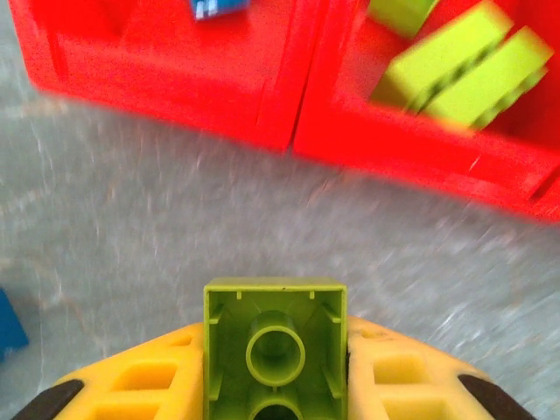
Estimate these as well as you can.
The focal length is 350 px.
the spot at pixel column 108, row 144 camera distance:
0.178 meters
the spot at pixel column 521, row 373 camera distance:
0.158 meters
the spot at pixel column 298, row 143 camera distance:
0.144 meters
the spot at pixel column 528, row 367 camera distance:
0.159 meters
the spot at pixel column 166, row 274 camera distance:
0.163 meters
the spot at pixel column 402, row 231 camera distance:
0.172 meters
